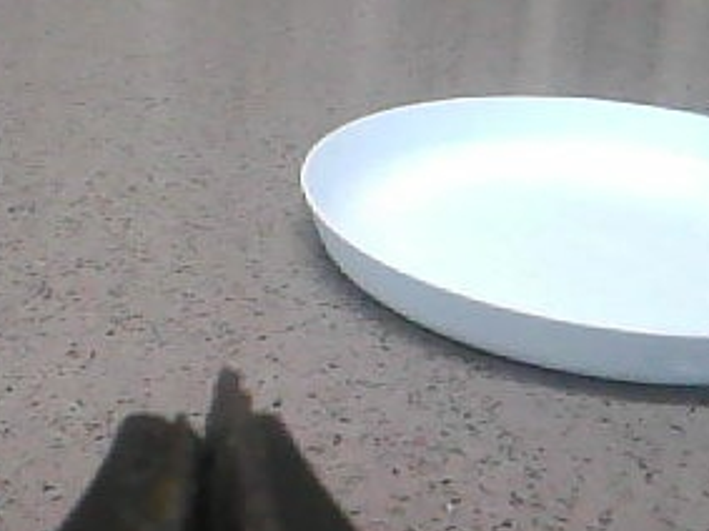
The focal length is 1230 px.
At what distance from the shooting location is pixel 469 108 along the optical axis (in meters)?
0.46

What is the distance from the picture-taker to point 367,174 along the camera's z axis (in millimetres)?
420

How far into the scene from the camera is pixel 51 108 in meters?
0.49

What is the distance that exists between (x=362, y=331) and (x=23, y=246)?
111 mm

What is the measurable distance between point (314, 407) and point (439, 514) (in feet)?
0.16

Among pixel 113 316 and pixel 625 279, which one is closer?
pixel 113 316

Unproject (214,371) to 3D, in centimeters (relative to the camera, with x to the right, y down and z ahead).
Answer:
(-3.5, 2.7, 31.0)

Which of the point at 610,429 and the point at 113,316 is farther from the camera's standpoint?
the point at 113,316

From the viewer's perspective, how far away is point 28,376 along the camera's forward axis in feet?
0.99

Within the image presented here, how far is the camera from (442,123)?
45.2cm

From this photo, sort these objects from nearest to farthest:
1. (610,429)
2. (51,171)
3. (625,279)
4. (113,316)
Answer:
(610,429)
(113,316)
(625,279)
(51,171)

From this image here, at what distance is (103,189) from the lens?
415 mm

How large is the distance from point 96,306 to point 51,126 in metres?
0.15

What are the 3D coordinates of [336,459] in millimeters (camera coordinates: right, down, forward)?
(-4, 44, 280)

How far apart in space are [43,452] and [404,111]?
0.716ft

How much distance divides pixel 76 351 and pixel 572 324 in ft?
0.41

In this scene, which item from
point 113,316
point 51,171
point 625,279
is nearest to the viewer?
point 113,316

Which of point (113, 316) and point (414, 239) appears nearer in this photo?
point (113, 316)

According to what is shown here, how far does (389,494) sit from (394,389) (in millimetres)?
44

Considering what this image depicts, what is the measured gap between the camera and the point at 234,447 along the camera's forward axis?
11.1cm

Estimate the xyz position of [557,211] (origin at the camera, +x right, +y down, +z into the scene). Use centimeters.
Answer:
(6.7, -1.8, 42.3)

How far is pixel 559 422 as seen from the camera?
11.90 inches

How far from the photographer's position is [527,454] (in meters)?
0.29
